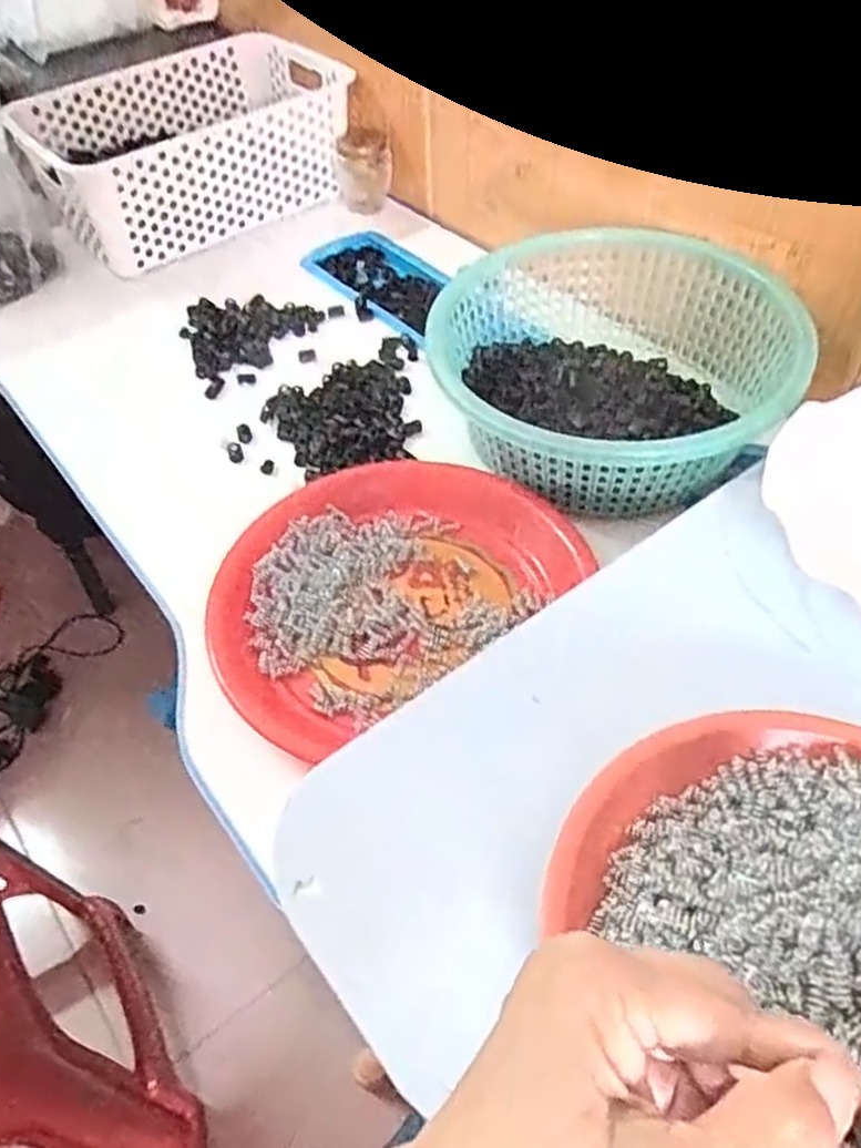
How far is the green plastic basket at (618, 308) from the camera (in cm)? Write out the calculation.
Endpoints: (425, 357), (818, 357)
Actual span ≈ 27.2 cm
Span in pixels = 818 − 425 = 393 px
Focal length ≈ 830 px
Distance = focal length × actual span ÷ span in pixels = 830 × 27.2 ÷ 393 = 57.4 cm
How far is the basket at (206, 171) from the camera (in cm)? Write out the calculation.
Endpoints: (33, 171), (354, 75)
Actual span ≈ 33.6 cm
Span in pixels = √((354 − 33)² + (171 − 75)²) = 335 px
Distance = focal length × actual span ÷ span in pixels = 830 × 33.6 ÷ 335 = 83.2 cm
